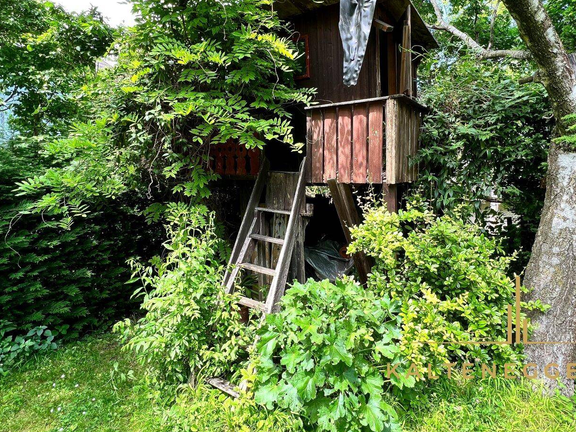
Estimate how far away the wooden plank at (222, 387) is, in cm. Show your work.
Edge pixels: (208, 379), (240, 395)
Physical size: about 31.1 cm
Apparent size = sqrt((240 - 208)^2 + (395 - 379)^2) = 36 px
Focal length: about 290 px
Distance from the camera = focal length * physical size / apparent size = 290 * 31.1 / 36 = 250.5 cm
